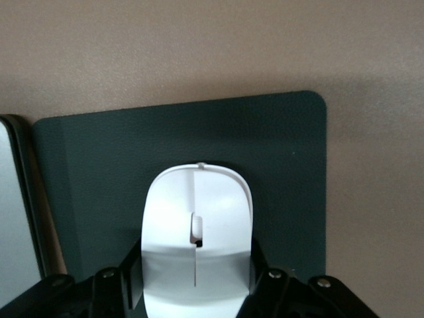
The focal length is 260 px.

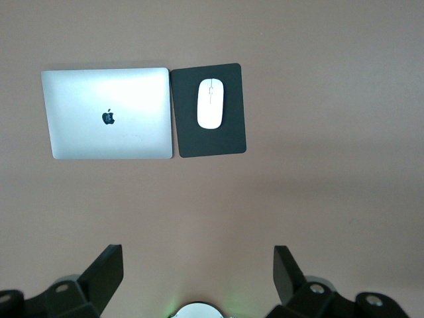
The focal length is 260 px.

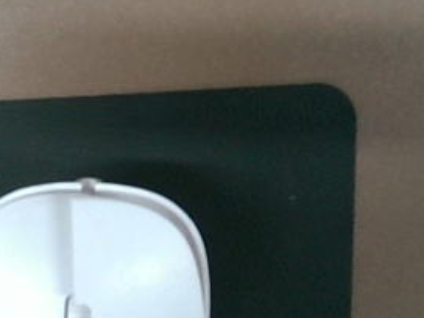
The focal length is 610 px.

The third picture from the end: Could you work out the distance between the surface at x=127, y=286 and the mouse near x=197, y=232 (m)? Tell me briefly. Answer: ~0.041 m
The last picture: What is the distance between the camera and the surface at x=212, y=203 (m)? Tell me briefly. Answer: The surface at x=212, y=203 sits about 0.180 m away.
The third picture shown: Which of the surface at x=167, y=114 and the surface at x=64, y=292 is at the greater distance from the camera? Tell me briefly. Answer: That would be the surface at x=167, y=114.
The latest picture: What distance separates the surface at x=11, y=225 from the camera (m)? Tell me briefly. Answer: 0.124 m.
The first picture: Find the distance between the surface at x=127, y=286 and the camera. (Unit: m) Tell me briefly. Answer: Approximately 0.117 m.
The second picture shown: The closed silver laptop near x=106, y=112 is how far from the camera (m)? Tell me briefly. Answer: Roughly 0.611 m.
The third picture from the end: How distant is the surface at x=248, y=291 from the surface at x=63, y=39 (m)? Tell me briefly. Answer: About 0.166 m, straight-line.
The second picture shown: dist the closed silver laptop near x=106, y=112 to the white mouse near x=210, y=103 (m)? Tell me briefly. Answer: That's roughly 0.250 m.
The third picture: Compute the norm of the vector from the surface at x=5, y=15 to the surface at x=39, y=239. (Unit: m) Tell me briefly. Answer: I get 0.073 m.
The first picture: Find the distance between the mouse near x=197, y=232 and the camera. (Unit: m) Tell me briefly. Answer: Roughly 0.137 m.
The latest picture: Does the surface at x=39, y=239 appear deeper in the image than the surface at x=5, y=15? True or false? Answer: false
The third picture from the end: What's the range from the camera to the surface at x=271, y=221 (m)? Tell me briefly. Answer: 0.151 m, roughly.
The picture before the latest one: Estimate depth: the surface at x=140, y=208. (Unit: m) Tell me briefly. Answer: Around 0.664 m.
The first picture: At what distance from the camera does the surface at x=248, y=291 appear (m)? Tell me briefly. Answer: Around 0.142 m.
